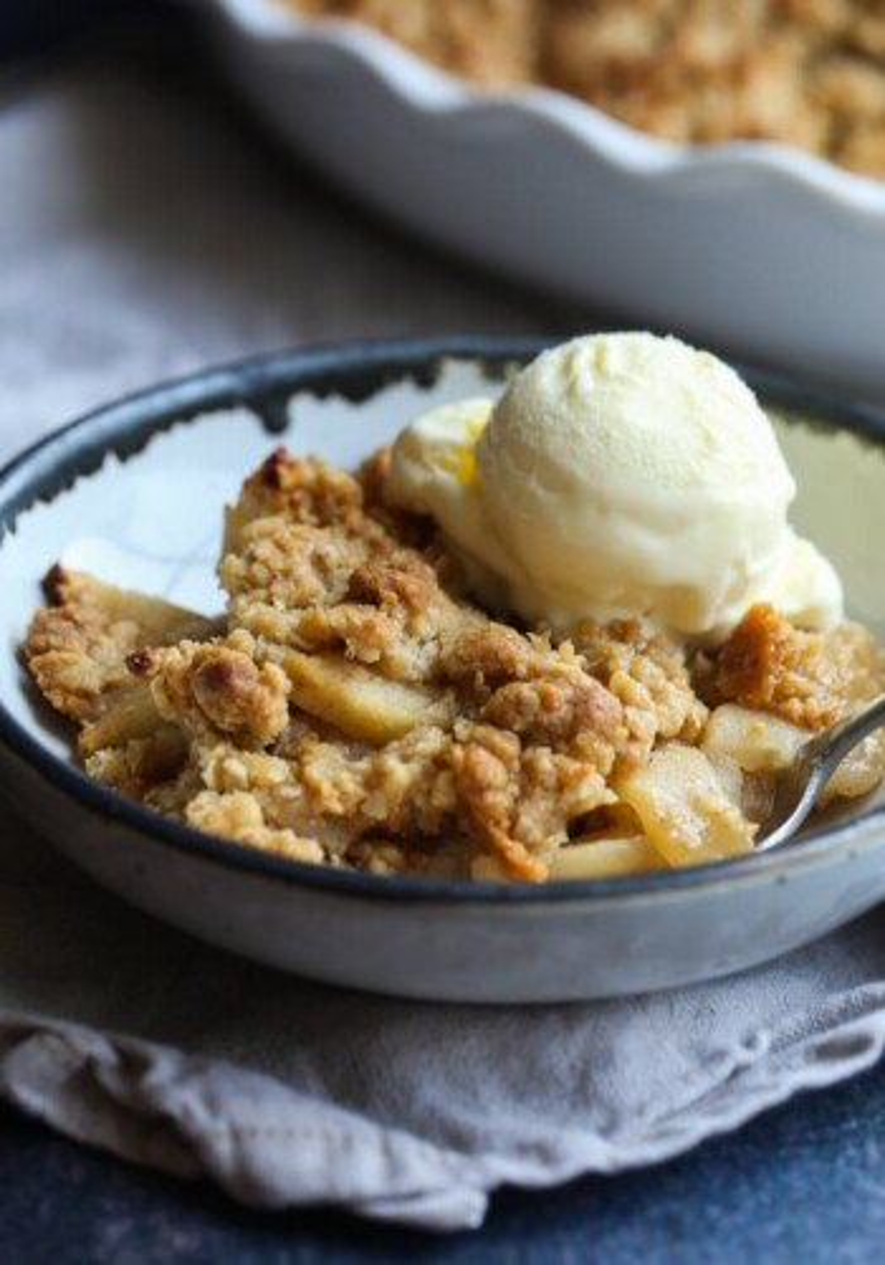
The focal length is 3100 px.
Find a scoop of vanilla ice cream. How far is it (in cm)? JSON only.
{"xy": [618, 492], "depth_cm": 47.6}
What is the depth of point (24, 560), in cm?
50.2
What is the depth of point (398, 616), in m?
0.471
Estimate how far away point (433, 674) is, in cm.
46.8
